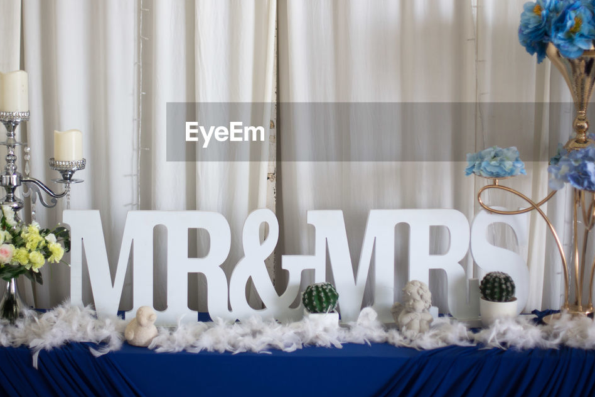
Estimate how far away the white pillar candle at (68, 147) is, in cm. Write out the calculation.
Edges: (68, 129), (68, 161)
Actual size ≈ 8.6 cm
Apparent size = 161 - 129 = 32 px
Focal length ≈ 570 px
Depth = focal length * actual size / apparent size = 570 * 8.6 / 32 = 153.2 cm
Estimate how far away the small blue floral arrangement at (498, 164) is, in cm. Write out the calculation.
Edges: (466, 162), (524, 163)
Actual size ≈ 15.6 cm
Apparent size = sqrt((524 - 466)^2 + (163 - 162)^2) = 58 px
Depth = focal length * actual size / apparent size = 570 * 15.6 / 58 = 153.3 cm
